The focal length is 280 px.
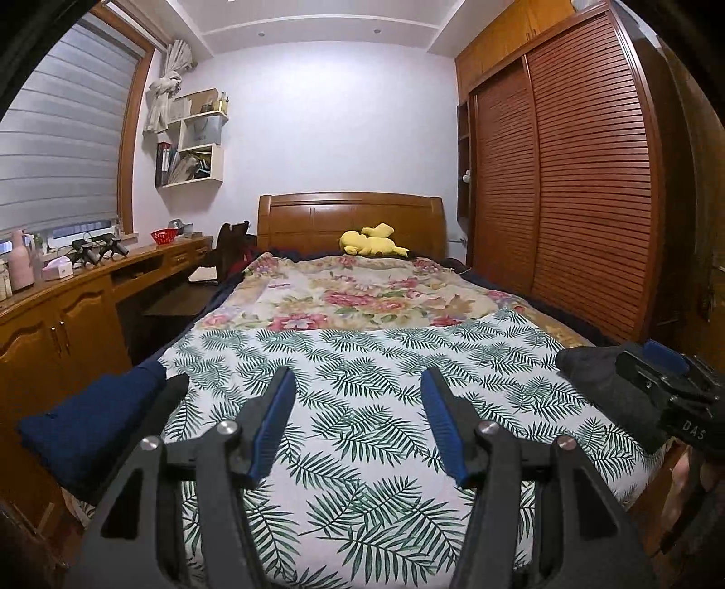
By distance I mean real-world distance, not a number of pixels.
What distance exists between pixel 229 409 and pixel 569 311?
127.4 cm

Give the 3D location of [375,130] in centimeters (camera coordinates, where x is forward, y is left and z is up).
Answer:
(196.6, -13.0, 139.6)

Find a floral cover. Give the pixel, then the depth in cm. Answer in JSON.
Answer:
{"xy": [354, 294], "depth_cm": 132.7}

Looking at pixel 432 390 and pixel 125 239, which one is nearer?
pixel 432 390

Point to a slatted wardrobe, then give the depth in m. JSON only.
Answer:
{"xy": [580, 190], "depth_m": 0.801}

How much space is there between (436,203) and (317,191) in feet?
3.214

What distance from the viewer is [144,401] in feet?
1.190

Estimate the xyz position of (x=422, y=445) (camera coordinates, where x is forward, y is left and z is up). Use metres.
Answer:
(0.416, -0.105, -0.242)

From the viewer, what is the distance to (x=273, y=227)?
6.585 ft

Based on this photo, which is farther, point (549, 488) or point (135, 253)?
point (135, 253)

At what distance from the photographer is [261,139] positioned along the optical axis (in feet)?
6.161

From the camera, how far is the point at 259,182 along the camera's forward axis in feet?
6.525

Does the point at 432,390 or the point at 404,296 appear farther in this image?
the point at 404,296

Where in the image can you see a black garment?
(150, 431)

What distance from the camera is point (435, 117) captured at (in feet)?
6.407

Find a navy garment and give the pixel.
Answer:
(91,417)

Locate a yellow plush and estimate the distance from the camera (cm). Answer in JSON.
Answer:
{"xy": [372, 242], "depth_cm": 193.9}

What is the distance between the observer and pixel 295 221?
6.632 feet

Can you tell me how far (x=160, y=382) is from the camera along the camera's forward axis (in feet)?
1.392

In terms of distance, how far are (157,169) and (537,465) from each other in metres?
2.488

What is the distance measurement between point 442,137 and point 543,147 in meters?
1.255

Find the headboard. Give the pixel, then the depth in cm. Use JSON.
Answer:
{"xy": [349, 217], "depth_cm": 205.6}

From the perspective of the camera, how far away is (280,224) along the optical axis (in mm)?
2011
